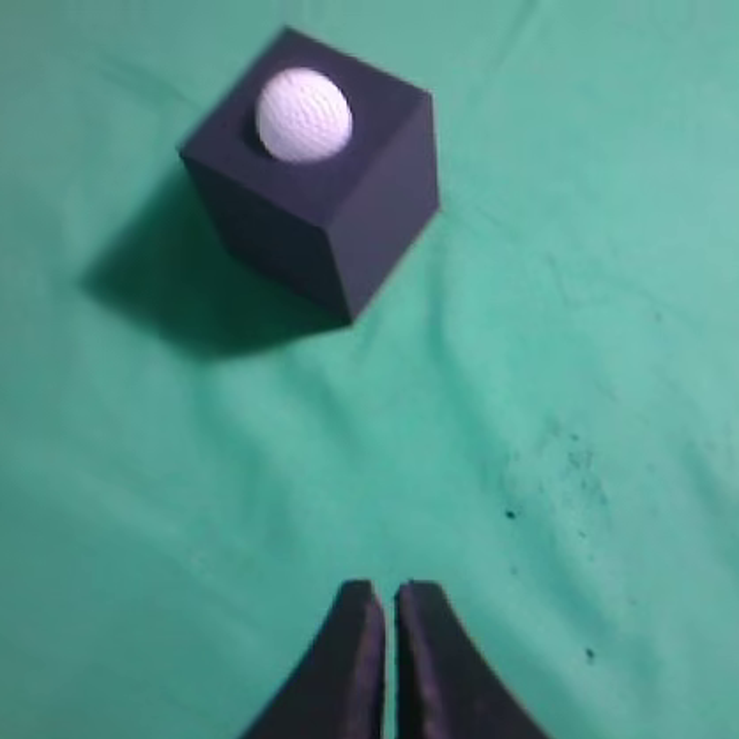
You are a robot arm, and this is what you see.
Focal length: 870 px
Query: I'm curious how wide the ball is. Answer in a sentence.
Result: The ball has a width of 0.040 m.
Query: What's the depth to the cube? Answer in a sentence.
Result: Seen from the camera, the cube lies at a depth of 0.360 m.
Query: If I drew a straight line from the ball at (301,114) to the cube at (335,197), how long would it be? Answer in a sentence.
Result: distance from the ball to the cube is roughly 0.037 m
